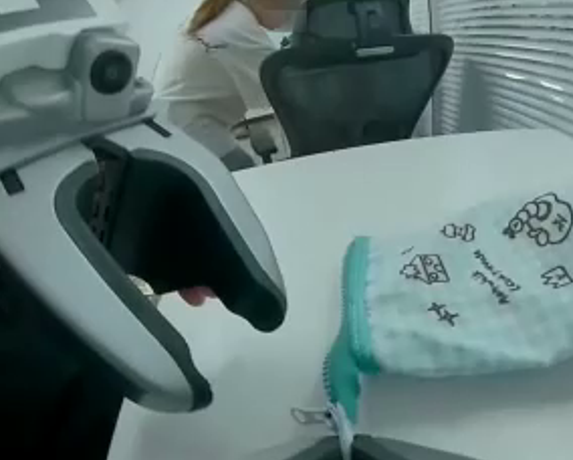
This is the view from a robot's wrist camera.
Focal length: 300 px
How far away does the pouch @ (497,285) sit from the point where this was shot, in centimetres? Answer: 14.1 centimetres
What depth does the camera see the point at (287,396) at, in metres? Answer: 0.160 metres
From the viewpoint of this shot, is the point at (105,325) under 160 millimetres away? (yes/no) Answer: yes
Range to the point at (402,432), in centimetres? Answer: 12.2 centimetres
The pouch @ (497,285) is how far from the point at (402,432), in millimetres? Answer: 96 millimetres
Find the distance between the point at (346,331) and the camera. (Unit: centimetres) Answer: 15.2 centimetres
